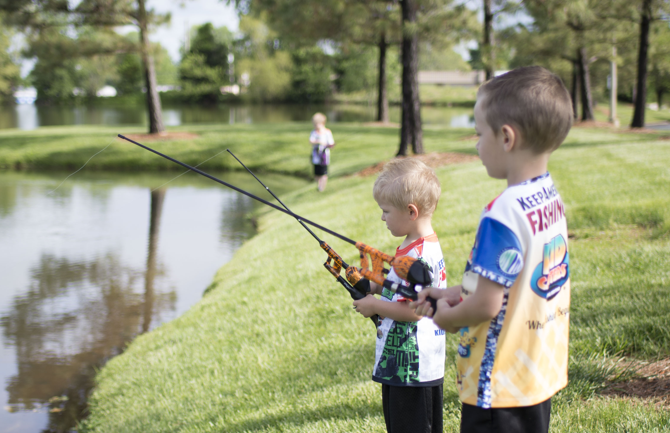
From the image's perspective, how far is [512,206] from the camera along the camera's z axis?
2.07 metres

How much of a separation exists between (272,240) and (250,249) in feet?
1.29

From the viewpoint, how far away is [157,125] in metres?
29.3

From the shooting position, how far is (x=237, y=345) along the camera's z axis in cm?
668

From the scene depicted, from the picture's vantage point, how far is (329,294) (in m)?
7.56

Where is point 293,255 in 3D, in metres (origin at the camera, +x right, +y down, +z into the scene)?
(-0.58, 0.53, 9.74)

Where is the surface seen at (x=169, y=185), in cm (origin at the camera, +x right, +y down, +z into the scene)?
(-483, -91, 2038)

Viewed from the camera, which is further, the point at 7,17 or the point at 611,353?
the point at 7,17

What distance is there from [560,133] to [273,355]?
14.6 ft

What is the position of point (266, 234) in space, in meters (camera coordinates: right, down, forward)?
(-1.20, 0.32, 12.31)

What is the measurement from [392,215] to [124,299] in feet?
24.6

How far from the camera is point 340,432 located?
4110 mm

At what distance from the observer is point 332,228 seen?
1151 cm

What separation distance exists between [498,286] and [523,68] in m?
0.66

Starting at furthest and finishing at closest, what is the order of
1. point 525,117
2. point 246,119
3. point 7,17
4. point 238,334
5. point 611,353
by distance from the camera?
point 246,119 > point 7,17 > point 238,334 > point 611,353 > point 525,117

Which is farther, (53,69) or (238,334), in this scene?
(53,69)

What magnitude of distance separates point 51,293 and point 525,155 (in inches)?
357

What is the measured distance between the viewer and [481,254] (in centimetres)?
208

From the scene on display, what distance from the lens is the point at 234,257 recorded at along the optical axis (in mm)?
11412

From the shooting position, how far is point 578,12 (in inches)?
883

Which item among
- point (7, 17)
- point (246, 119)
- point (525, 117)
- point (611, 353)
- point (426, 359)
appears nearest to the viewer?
point (525, 117)

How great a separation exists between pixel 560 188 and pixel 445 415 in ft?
24.6
